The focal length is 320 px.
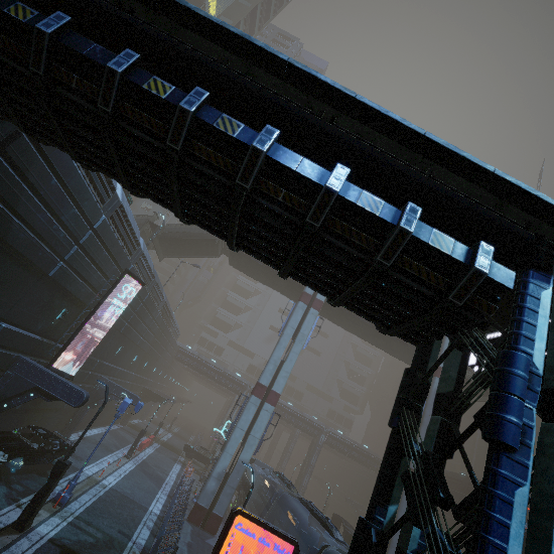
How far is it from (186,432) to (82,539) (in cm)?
5881

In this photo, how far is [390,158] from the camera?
5.36 metres

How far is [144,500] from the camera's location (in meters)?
21.9

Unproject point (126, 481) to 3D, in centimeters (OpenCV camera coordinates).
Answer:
(-1070, 1452, 2319)

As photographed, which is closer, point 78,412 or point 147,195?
point 147,195

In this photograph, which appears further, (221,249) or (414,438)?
(221,249)

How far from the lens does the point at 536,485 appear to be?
14.3 ft

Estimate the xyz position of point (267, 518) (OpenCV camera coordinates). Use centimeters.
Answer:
(-57, 1422, 1934)

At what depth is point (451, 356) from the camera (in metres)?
7.48

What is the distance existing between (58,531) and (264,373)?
15505mm

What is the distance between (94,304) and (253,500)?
1957 centimetres

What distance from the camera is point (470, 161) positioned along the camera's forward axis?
518cm

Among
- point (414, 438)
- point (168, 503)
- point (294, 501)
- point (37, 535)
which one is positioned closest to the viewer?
point (414, 438)

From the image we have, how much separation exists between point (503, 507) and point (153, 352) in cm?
3818

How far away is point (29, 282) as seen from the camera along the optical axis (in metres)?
13.2

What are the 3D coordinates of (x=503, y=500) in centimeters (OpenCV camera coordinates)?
(275, 270, 397)

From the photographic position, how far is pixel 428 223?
558 cm

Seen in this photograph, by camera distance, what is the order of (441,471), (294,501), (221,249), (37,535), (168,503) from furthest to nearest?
1. (221,249)
2. (168,503)
3. (294,501)
4. (37,535)
5. (441,471)

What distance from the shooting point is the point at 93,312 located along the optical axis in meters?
18.2

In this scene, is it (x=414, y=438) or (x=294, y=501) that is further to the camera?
(x=294, y=501)

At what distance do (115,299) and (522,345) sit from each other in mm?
21481

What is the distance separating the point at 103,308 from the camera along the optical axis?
2006 centimetres

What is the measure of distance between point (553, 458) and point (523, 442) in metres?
0.52
